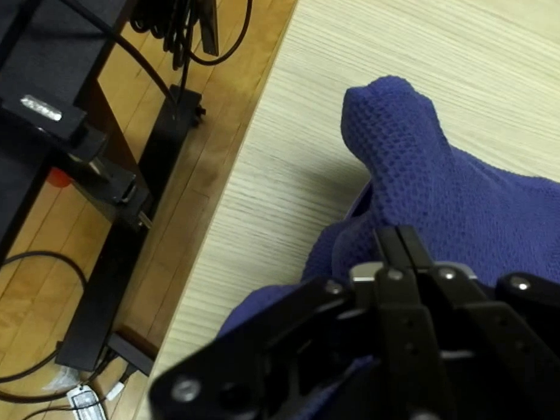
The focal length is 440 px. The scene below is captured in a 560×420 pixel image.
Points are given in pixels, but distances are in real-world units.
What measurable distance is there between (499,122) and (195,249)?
0.77 metres

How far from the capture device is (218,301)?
28.7 cm

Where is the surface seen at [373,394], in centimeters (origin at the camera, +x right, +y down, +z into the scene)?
(1.8, 3.6, 8.6)

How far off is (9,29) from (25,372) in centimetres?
83.9

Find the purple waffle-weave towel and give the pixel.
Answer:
(505,231)

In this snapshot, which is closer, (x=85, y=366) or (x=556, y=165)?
(x=556, y=165)

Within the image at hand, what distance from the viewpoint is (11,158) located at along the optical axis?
0.26 meters

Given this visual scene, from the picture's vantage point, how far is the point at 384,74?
0.35m

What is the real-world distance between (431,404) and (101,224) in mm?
1016

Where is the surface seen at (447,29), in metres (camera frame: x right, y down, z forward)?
(0.145, -0.157, 0.377)

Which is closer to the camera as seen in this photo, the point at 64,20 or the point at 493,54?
the point at 64,20

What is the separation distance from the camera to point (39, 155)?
0.856ft

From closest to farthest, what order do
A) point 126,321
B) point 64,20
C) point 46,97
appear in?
point 46,97 < point 64,20 < point 126,321

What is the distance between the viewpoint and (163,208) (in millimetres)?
1028

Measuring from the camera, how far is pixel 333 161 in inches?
12.82

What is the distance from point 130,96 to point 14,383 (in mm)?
647

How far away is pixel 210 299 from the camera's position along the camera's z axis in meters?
0.29

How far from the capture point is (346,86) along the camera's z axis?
0.34 m
